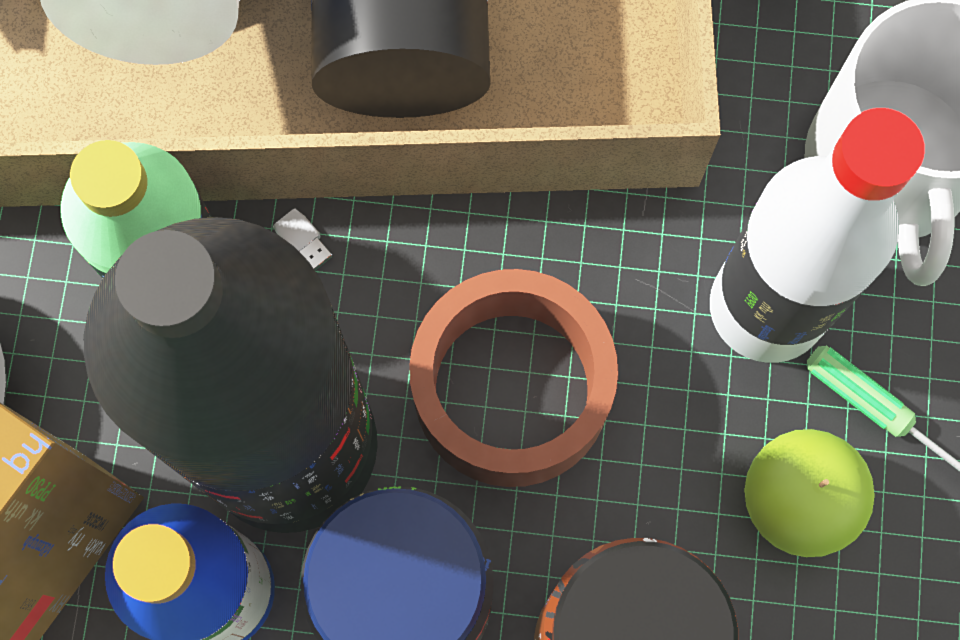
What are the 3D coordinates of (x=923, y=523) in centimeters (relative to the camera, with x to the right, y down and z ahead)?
(21.7, 10.0, 76.2)

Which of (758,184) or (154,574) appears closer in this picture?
(154,574)

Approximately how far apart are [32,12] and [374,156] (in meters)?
0.219

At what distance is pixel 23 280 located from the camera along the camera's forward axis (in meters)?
0.792

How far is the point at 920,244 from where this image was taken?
0.796 metres

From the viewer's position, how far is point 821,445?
721mm

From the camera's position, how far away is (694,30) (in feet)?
2.492

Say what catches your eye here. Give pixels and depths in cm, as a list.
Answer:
- USB stick (303, 237): 79.0 cm

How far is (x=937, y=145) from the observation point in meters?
0.804

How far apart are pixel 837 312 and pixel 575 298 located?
0.405 ft

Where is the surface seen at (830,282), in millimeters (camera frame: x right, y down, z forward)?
(144, -15, 641)

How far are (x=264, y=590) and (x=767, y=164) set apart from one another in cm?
33.4

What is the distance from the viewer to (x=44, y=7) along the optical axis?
702mm

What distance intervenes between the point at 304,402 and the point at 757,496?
0.272 meters

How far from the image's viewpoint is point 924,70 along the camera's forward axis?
2.604 ft

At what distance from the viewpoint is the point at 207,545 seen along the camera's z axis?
25.12 inches

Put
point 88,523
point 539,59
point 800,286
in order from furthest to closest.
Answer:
point 539,59 → point 88,523 → point 800,286

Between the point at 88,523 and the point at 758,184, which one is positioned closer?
the point at 88,523
